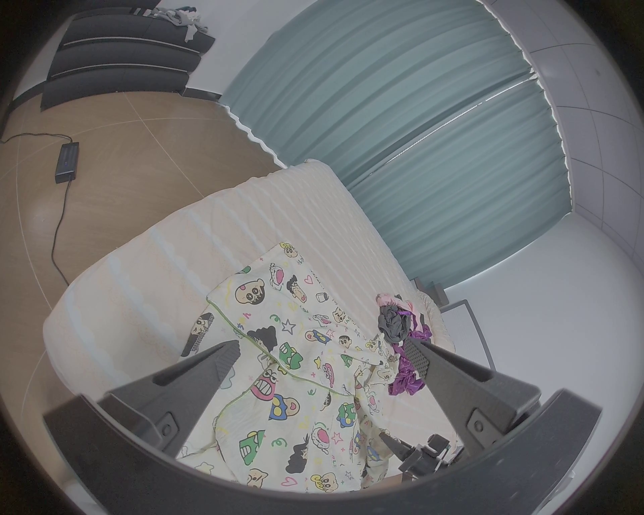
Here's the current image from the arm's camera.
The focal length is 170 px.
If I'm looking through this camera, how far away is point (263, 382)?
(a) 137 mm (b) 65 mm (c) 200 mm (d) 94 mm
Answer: c
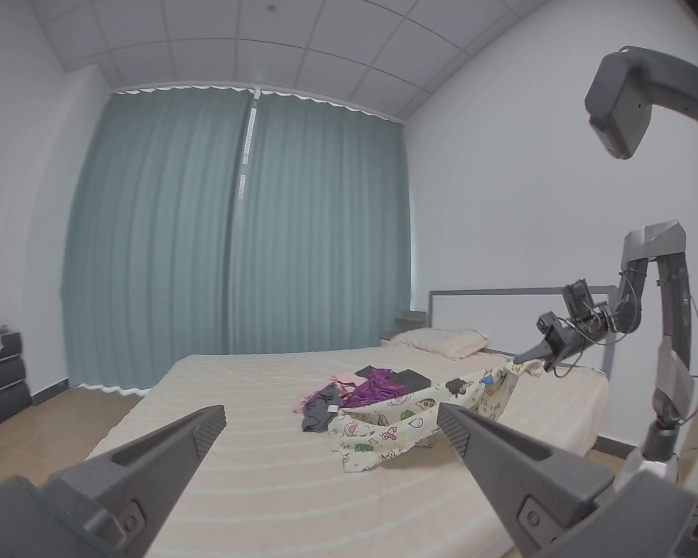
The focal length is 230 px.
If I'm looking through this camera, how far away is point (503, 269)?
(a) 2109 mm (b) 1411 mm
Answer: b
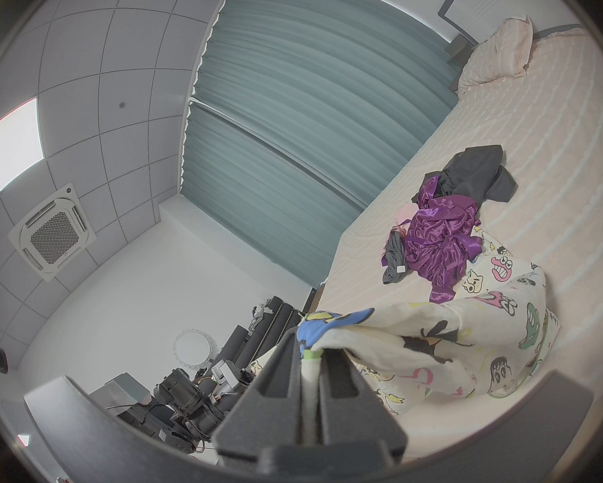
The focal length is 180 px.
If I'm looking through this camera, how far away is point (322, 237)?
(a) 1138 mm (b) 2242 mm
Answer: b
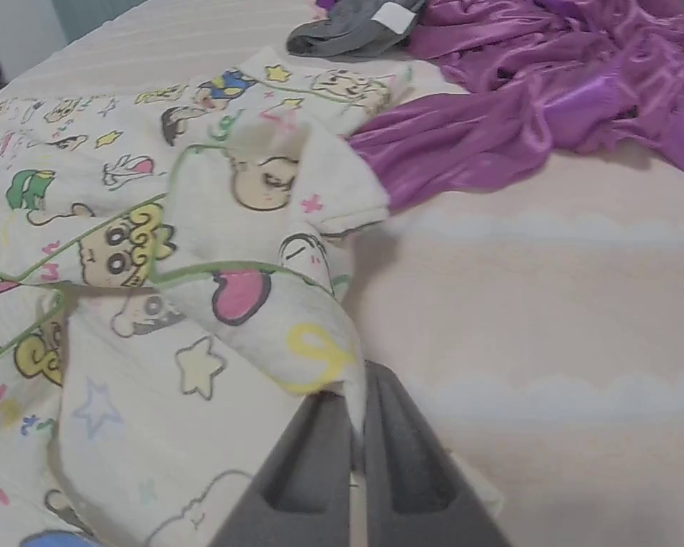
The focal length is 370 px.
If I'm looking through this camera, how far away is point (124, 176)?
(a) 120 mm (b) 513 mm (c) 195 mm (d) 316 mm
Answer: c
